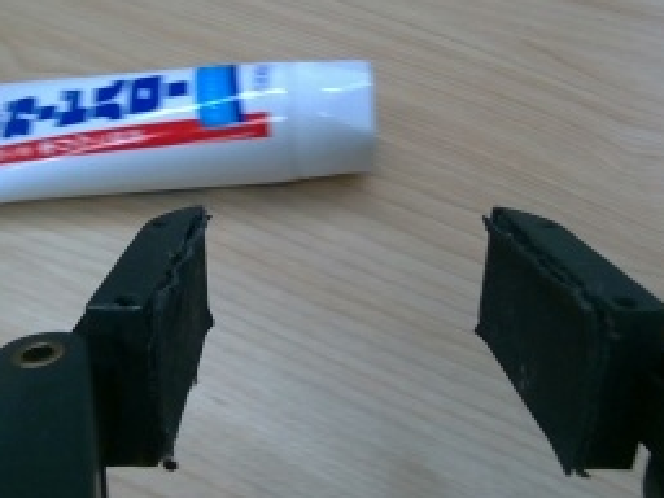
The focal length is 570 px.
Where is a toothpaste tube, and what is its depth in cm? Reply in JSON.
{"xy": [255, 123], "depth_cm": 17.5}
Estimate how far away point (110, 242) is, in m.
0.188
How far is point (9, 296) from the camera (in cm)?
17.7
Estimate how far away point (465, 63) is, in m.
0.238
